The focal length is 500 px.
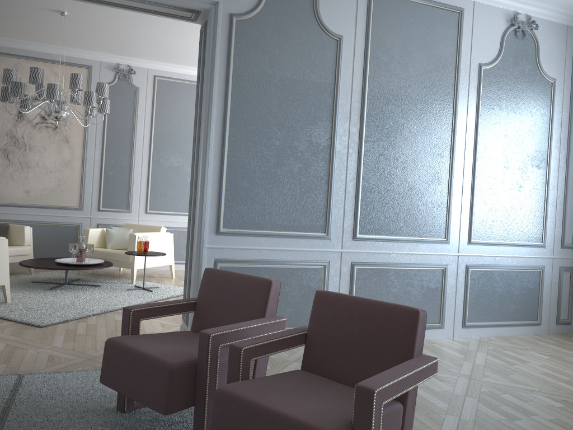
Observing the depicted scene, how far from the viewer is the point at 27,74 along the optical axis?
6056 mm

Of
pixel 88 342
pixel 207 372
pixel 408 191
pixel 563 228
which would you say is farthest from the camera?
pixel 563 228

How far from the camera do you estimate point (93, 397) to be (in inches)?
90.8

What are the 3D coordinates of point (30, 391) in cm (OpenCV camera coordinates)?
(-120, 87, 232)

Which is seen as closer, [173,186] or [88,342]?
[88,342]

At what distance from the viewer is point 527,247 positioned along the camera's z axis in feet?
13.7

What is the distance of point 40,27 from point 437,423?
552 centimetres

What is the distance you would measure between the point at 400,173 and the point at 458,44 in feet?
3.71

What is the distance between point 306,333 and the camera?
1966 mm

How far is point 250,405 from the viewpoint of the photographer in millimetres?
1485

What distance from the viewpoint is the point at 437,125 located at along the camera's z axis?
381cm

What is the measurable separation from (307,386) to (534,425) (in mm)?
1334

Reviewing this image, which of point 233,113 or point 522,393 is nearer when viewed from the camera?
point 522,393

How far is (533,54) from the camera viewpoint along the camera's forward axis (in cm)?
414

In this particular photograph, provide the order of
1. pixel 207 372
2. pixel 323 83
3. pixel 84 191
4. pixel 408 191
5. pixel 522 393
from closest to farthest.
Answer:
pixel 207 372, pixel 522 393, pixel 323 83, pixel 408 191, pixel 84 191

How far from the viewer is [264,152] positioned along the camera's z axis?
10.9 feet

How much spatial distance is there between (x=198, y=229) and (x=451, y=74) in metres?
2.28

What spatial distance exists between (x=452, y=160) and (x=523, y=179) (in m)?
0.74

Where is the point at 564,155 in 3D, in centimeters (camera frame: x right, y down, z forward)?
(240, -44, 429)

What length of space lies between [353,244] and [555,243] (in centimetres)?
195

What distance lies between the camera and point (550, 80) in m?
4.20

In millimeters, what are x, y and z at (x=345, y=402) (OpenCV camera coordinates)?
(185, 614, 1551)
